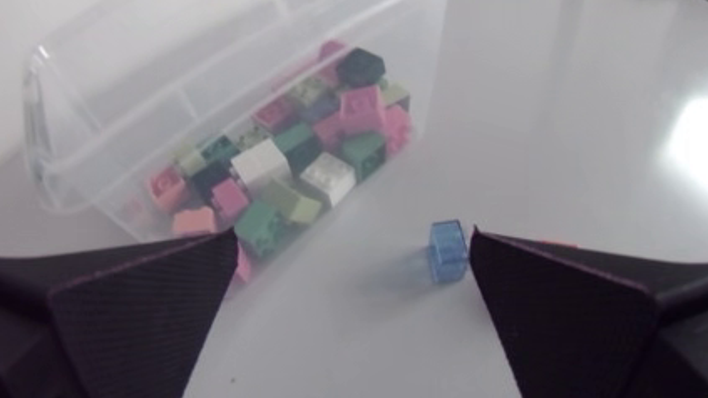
Prompt: How far off is pixel 471,34 from whoever took this picture?
(A) 0.431m
(B) 0.261m
(C) 0.158m
Response: (A) 0.431m

Prompt: Find the depth of the blue brick near 447,250.
(A) 0.575m
(B) 0.153m
(C) 0.238m
(D) 0.370m
Response: (C) 0.238m

Prompt: Camera distance of the bricks near 302,171?
(A) 0.044m
(B) 0.076m
(C) 0.133m
(D) 0.232m
Response: (D) 0.232m

Prompt: Tell me the distance from the viewpoint to the container near 151,37.
(A) 0.245m
(B) 0.521m
(C) 0.116m
Response: (A) 0.245m

